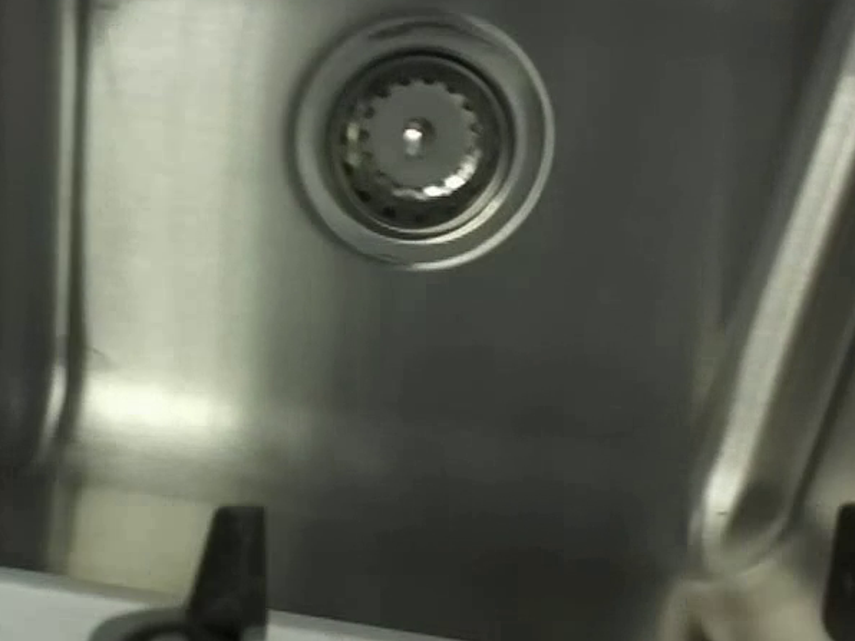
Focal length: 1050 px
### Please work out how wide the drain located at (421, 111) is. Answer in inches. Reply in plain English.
From the image, the width of the drain located at (421, 111) is estimated at 4.6 in.

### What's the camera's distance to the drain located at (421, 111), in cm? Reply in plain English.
Looking through the camera, the drain located at (421, 111) is about 48.3 cm away.

